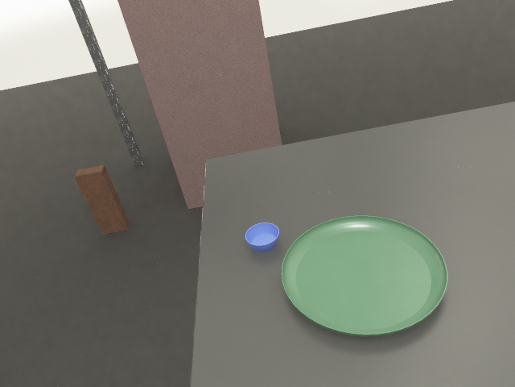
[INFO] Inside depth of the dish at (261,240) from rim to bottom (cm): 1.9 cm
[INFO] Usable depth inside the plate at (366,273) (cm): 1.7 cm
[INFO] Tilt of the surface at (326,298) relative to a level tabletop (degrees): 0 deg
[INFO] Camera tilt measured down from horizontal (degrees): 34 deg
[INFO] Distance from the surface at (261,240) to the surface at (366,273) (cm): 18.6 cm
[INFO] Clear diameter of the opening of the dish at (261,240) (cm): 5.5 cm
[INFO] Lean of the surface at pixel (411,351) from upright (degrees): 90 deg
